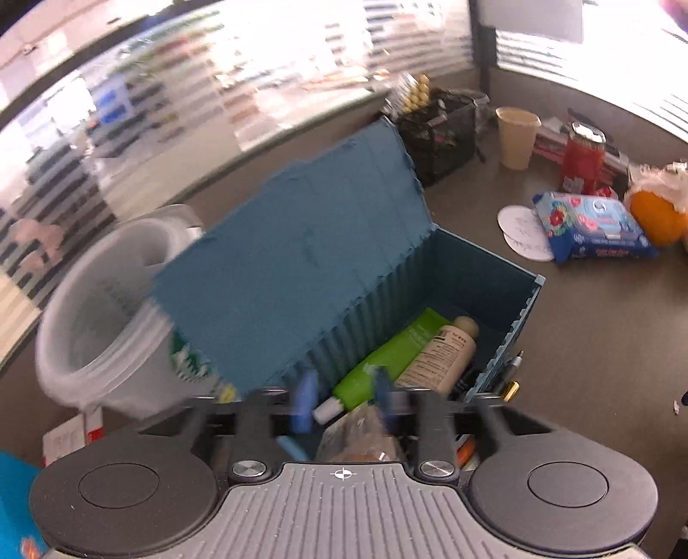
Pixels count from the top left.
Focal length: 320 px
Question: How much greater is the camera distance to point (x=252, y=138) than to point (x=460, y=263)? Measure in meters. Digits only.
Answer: 0.086

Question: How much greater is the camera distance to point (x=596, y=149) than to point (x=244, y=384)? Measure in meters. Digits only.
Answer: 0.125

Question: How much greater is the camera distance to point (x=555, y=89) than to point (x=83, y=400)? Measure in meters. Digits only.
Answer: 0.337

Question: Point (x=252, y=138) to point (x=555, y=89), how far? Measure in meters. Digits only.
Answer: 0.637

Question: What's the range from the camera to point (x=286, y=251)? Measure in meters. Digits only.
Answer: 0.196

